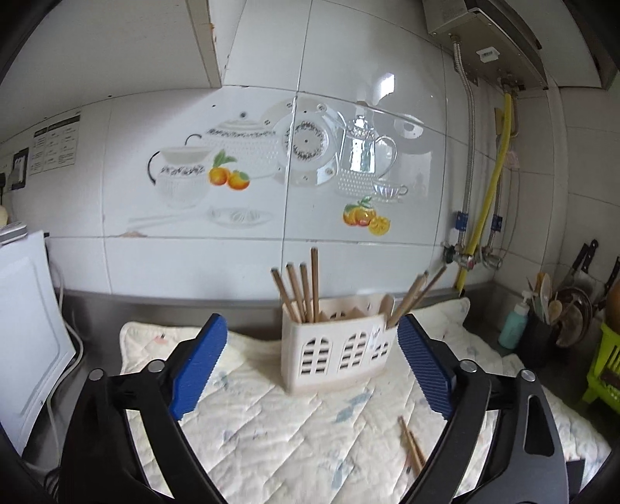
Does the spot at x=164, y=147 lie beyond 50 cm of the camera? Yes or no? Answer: No
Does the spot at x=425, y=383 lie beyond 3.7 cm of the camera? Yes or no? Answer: Yes
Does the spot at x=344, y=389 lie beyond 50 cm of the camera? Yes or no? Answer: No
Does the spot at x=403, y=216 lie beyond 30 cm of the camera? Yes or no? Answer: Yes
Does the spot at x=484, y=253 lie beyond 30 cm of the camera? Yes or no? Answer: Yes
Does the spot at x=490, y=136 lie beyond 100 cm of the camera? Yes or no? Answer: No
